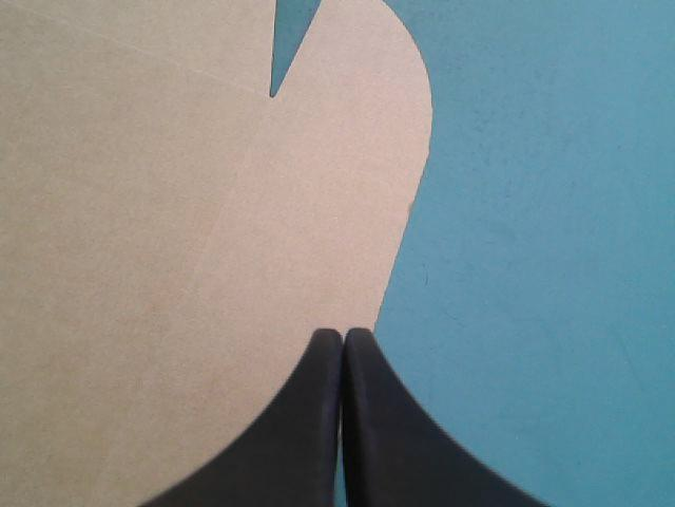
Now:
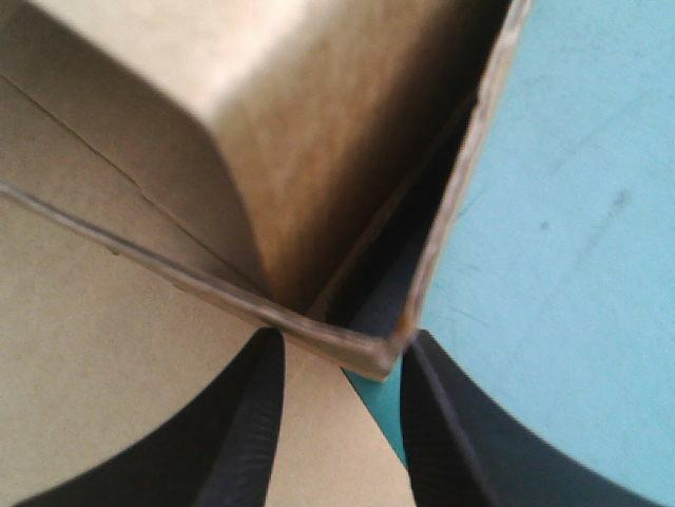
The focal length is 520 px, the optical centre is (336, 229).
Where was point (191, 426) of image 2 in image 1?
on the gripper
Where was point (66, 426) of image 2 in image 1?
[38, 377]
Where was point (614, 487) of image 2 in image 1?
on the gripper
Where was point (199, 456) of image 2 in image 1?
on the gripper
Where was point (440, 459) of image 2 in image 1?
on the gripper
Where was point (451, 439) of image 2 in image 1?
on the gripper
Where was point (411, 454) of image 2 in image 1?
on the gripper
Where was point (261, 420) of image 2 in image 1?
on the gripper
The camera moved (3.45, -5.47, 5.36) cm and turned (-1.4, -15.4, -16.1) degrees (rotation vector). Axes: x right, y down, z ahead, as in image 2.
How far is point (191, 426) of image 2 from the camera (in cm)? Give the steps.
Match in image 1: it moves with the camera, so can't triangulate
Depth ≈ 7.8 cm
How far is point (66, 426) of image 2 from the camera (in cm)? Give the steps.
Match in image 1: (38, 377)
Lens distortion: small
Without the rotation = (38, 377) rotated by (1.4, 15.4, 16.1) degrees = (179, 288)
Parallax in y = 288 - 426 = -138 px
Pixels from centre = 288 - 229 = 59 px
Depth = (focal length * move down - pixels from centre * move ahead) / parallax = (520 * (-5.47) - 59 * 5.36) / (-138) = (-2844.4 - 316.24) / (-138) = -3160.64 / (-138) = 22.9 cm
